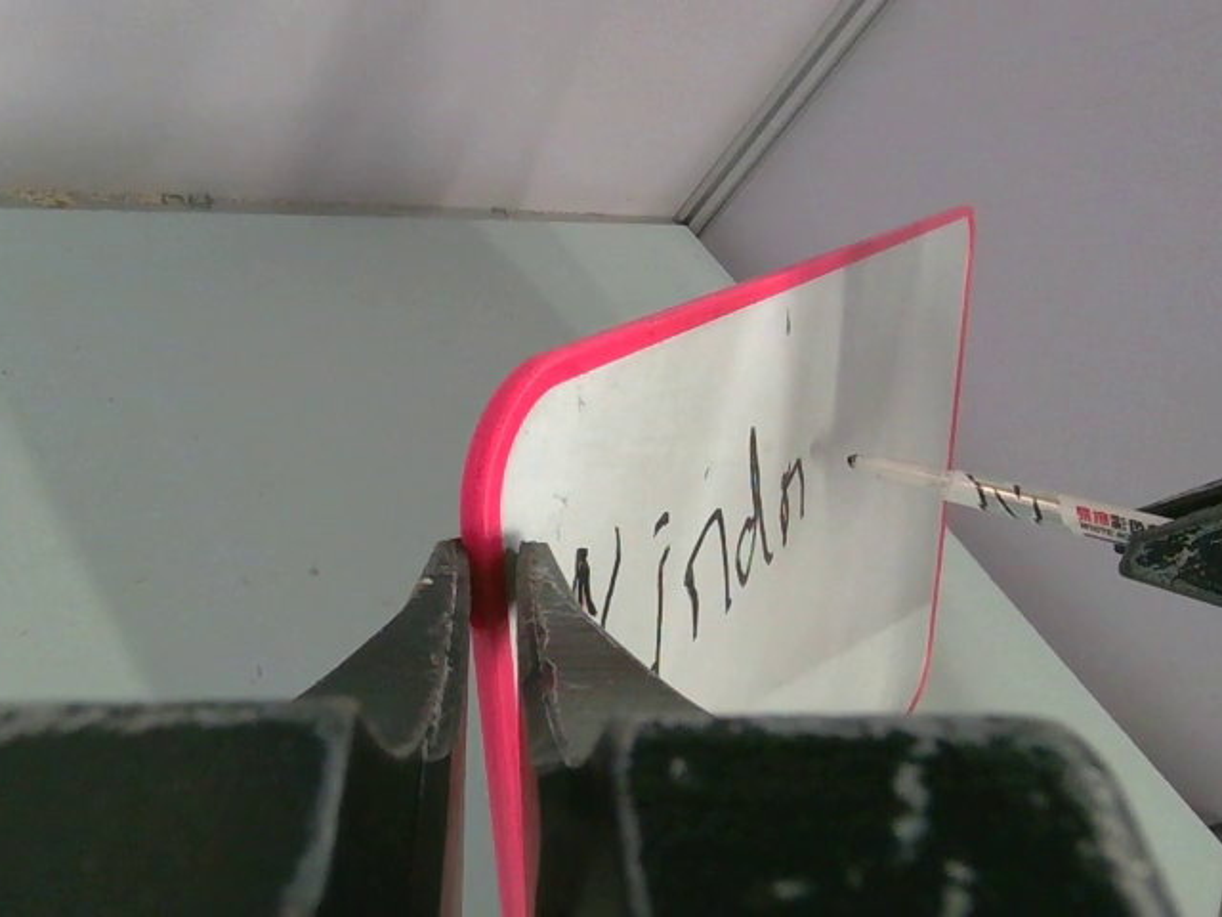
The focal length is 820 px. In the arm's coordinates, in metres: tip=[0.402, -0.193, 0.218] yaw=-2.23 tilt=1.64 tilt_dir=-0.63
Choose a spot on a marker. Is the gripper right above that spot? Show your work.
Marker: at (1096, 520)
Going straight down, the gripper lands at: (223, 897)
Error right in the image ~ 0.182 m
Error up in the image ~ 0.061 m
Image right, in the arm's axes = (cos(yaw), sin(yaw)) = (cos(-2.23), sin(-2.23)) = (-0.612, -0.790)
Image up, in the arm's axes = (-sin(yaw), cos(yaw)) = (0.790, -0.612)
Move = error right * image right + error up * image up = 0.182 * (-0.612, -0.790) + 0.061 * (0.790, -0.612) = (-0.063, -0.181) m
Goal = tip + move = (0.402, -0.193) + (-0.063, -0.181) = (0.339, -0.374) m
Length of the move = sqrt((-0.063)**2 + (-0.181)**2) = 0.192 m
Lined up (within 0.02 m)? 0.192 >= 0.02, so no
